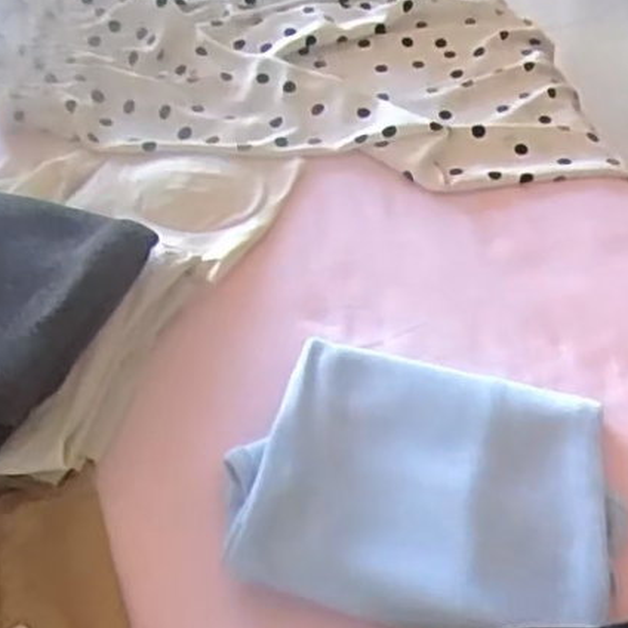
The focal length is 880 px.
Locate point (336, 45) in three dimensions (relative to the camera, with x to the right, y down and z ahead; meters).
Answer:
(0.021, -0.244, 0.798)

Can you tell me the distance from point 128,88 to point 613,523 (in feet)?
1.715

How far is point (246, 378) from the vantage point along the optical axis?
570 millimetres

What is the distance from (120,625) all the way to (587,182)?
47.1 centimetres

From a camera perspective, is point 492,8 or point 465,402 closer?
point 465,402

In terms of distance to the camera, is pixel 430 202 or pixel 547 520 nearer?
pixel 547 520

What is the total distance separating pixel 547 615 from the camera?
44.0 centimetres

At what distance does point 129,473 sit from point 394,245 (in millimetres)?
247

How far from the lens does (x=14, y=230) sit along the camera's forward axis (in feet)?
1.839

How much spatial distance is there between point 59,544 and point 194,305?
179 millimetres

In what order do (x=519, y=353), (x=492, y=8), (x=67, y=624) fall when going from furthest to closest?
(x=492, y=8) → (x=519, y=353) → (x=67, y=624)

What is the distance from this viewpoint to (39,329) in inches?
19.18

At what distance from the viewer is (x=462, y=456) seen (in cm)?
49.4

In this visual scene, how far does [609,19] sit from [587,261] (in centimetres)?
129.2

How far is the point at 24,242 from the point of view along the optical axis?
553 millimetres

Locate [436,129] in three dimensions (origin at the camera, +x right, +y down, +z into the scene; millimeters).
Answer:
(96, -145, 689)

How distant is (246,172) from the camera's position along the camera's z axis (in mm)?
682

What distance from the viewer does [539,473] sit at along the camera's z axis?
1.610 ft

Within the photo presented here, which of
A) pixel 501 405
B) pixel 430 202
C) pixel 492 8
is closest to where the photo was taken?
pixel 501 405

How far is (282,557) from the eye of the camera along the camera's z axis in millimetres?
442

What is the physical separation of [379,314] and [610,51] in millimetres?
1336

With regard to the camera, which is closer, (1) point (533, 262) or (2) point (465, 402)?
(2) point (465, 402)

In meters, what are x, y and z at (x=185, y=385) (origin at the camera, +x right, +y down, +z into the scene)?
(-0.081, 0.046, 0.560)
